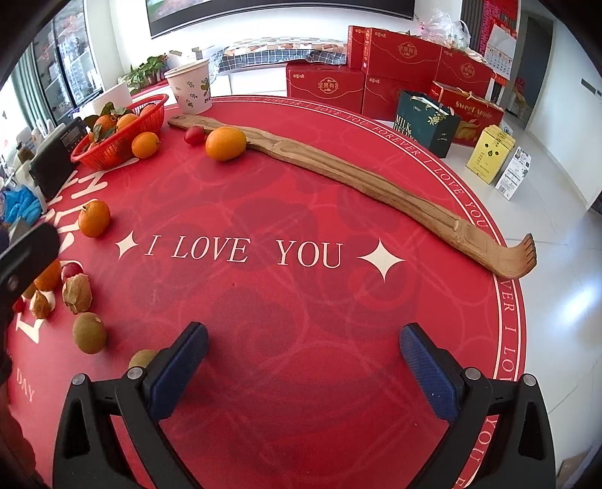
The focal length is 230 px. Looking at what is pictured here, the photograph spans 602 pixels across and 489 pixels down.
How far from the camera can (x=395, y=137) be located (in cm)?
22.2

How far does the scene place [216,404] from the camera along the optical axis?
93 millimetres

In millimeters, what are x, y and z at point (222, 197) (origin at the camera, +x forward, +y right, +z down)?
(168, -63, -47)

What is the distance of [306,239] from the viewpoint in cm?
14.5

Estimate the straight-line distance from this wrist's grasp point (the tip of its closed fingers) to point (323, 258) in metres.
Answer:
0.038

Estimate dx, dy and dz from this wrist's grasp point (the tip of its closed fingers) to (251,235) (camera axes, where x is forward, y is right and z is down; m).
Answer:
(0.018, -0.034, -0.051)

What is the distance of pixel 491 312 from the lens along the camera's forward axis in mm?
113

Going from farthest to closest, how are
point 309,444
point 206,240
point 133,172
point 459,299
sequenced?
point 133,172 → point 206,240 → point 459,299 → point 309,444

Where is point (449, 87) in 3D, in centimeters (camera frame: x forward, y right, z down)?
(79.0, 77.1, -89.7)

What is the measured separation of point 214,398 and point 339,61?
1538mm

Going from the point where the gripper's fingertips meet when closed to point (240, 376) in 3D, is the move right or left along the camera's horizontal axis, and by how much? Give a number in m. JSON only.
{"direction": "left", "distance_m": 0.032}

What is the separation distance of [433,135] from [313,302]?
1037 mm

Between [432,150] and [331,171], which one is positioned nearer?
[331,171]

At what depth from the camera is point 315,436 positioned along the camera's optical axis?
85mm

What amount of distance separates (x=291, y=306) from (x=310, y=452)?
0.256 ft

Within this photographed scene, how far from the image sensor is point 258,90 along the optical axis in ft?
3.927

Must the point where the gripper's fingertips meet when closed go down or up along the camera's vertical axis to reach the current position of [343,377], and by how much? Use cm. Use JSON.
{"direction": "down", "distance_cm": 2.2}

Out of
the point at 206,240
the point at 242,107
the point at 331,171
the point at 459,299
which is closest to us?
the point at 459,299

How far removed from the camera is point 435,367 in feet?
0.234

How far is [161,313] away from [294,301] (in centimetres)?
8.2

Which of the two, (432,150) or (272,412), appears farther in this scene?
(432,150)

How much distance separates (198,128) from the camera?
206 millimetres

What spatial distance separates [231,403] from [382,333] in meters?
0.085

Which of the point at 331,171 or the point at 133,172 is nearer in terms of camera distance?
the point at 331,171

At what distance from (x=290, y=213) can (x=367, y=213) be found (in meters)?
0.053

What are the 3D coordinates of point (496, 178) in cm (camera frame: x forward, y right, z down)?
(82.2, 97.8, -40.3)

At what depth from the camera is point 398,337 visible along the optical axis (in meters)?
0.110
